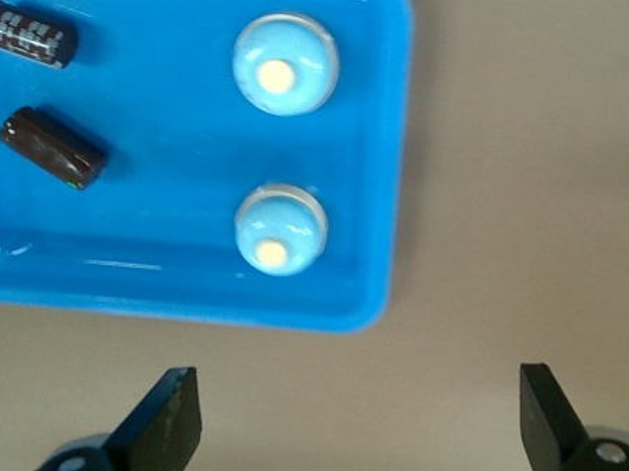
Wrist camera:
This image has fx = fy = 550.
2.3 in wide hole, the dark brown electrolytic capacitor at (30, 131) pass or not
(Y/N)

Y

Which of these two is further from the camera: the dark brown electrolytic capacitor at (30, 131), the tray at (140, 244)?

tray

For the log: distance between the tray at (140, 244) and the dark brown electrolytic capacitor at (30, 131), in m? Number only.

0.113

